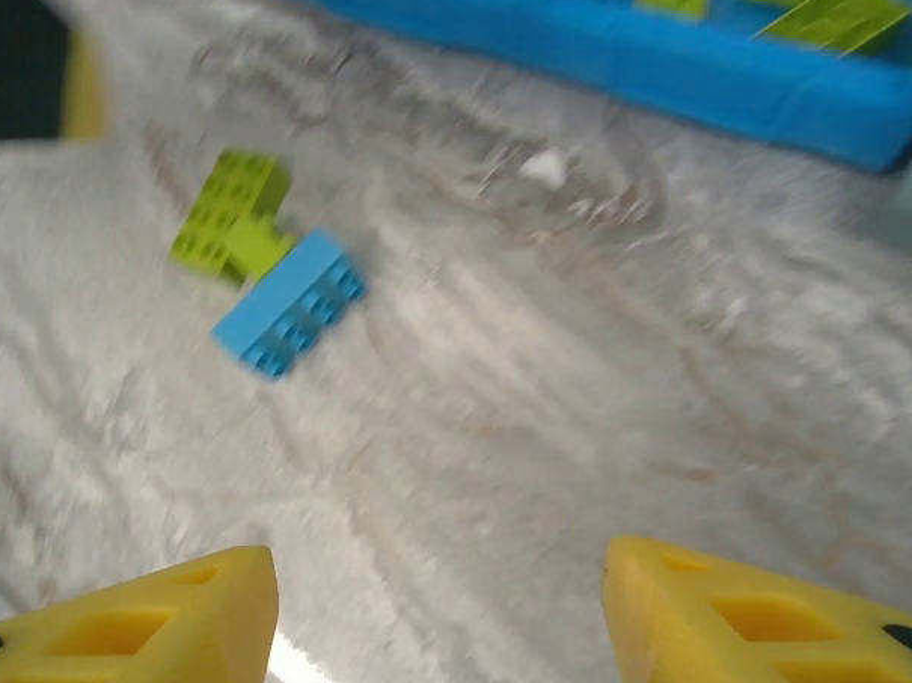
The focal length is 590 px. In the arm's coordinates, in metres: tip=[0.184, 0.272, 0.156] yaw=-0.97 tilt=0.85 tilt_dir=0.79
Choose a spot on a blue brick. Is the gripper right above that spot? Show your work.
Blue brick: at (291, 303)
Spot straight below the gripper: (516, 579)
Error right in the image ≈ -0.082 m
Error up in the image ≈ 0.106 m
Image right, in the arm's axes = (cos(yaw), sin(yaw)) = (cos(-0.97), sin(-0.97)) = (0.565, -0.825)
Image up, in the arm's axes = (-sin(yaw), cos(yaw)) = (0.825, 0.565)
Move = error right × image right + error up × image up = -0.082 × (0.565, -0.825) + 0.106 × (0.825, 0.565) = (0.041, 0.128) m
Goal = tip + move = (0.184, 0.272) + (0.041, 0.128) = (0.225, 0.400) m
Length of the move = √(0.041² + 0.128²) = 0.134 m
Lined up (within 0.02 m)? 0.134 ≥ 0.02, so no
